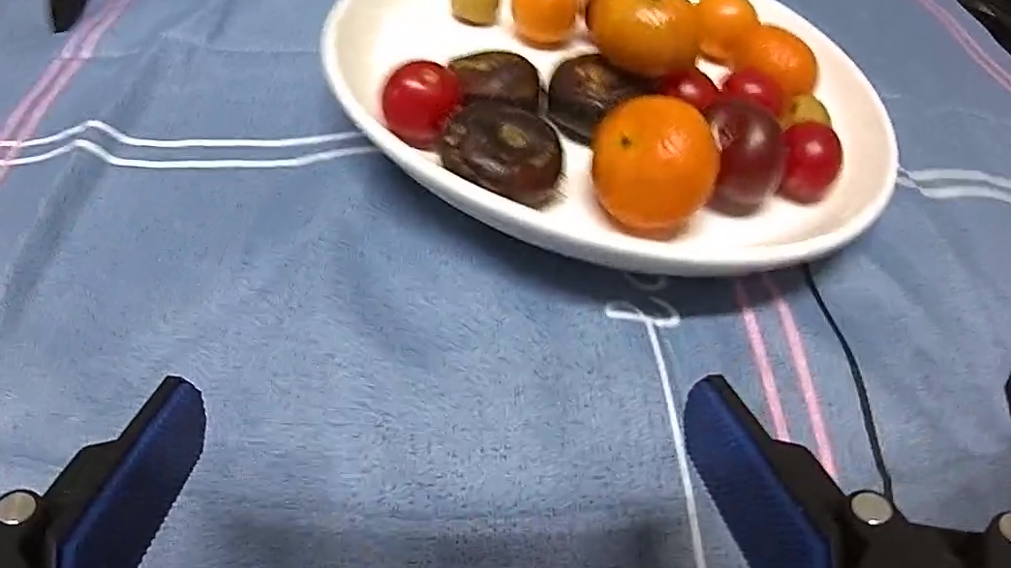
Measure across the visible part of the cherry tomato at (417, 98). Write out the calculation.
Actual size: about 2.5 cm
Edge pixels: (387, 78), (447, 118)
Size in the image = sqrt((447 - 387)^2 + (118 - 78)^2) = 72 px
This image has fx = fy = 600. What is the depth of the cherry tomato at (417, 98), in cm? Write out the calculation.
Depth = focal length * actual size / size in the image = 600 * 2.5 / 72 = 20.8 cm
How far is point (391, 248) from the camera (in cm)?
19.7
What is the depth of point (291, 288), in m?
0.185
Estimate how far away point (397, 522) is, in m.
0.135
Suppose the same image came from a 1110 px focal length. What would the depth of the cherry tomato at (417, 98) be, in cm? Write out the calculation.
Depth = focal length * actual size / size in the image = 1110 * 2.5 / 72 = 38.5 cm
